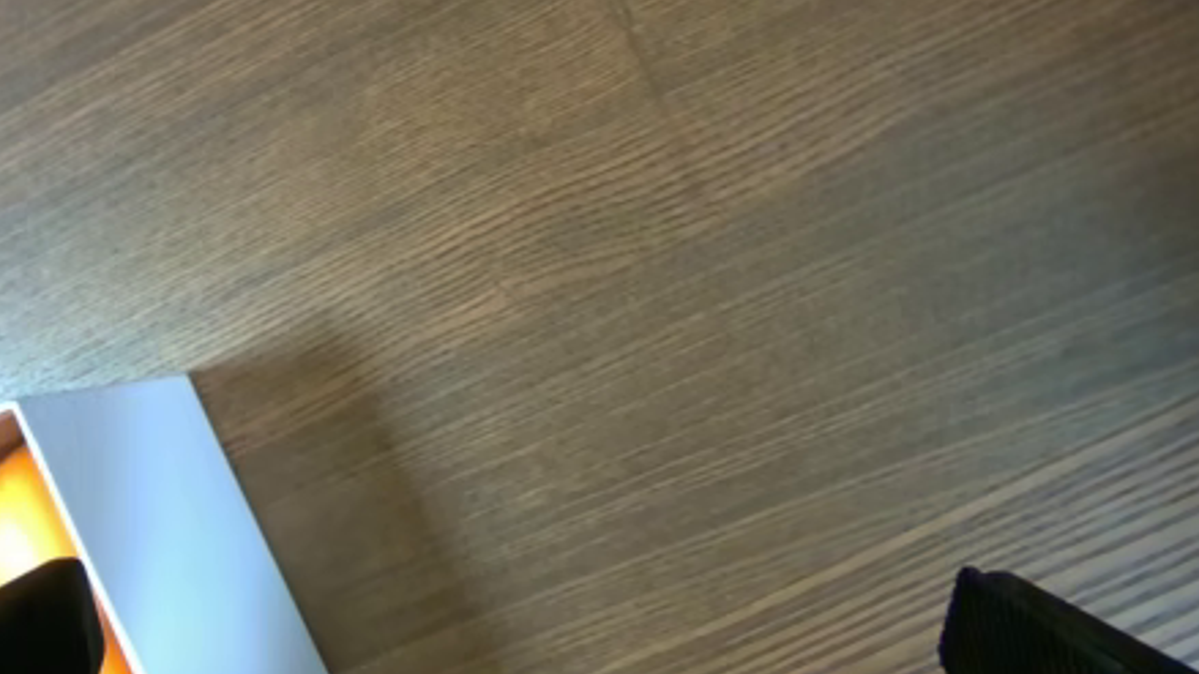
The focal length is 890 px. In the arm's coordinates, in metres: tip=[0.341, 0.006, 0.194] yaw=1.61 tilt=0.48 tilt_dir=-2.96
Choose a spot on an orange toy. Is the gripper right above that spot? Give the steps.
Orange toy: at (15, 538)
Going straight down, the gripper lands at: (591, 412)
Gap right in the image ~ -0.164 m
Gap up in the image ~ -0.033 m
Image right, in the arm's axes = (cos(yaw), sin(yaw)) = (cos(1.61), sin(1.61)) = (-0.039, 0.999)
Image up, in the arm's axes = (-sin(yaw), cos(yaw)) = (-0.999, -0.039)
Move = gap right * image right + gap up * image up = -0.164 * (-0.039, 0.999) + (-0.033) * (-0.999, -0.039) = (0.039, -0.163) m
Goal = tip + move = (0.341, 0.006) + (0.039, -0.163) = (0.380, -0.157) m
Length of the move = sqrt(0.039**2 + (-0.163)**2) = 0.168 m
Lined up (within 0.02 m)? 0.168 >= 0.02, so no
